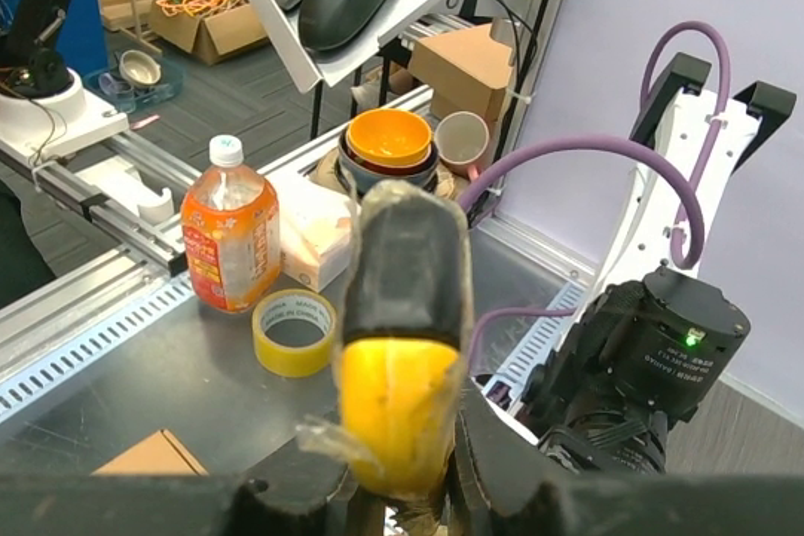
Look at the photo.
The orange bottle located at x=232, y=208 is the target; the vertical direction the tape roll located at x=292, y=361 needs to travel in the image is up.
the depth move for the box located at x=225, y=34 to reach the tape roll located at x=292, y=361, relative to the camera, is closer
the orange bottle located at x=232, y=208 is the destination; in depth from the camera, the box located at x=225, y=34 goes closer
